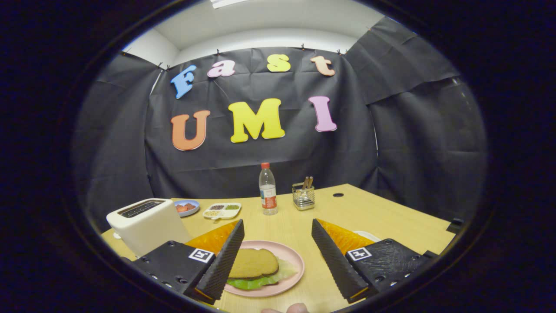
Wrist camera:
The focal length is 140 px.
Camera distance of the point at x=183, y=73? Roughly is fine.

I'd estimate 74 centimeters.

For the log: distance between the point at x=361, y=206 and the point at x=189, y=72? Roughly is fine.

Looks like 156 centimeters.

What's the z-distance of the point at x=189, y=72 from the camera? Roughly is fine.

The point at x=189, y=72 sits about 75 centimeters away.

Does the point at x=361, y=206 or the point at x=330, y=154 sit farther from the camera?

The point at x=330, y=154 is the more distant one.

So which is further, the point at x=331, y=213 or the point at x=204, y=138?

The more distant is the point at x=204, y=138.

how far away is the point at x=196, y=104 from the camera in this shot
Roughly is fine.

Estimated at 82 centimeters.

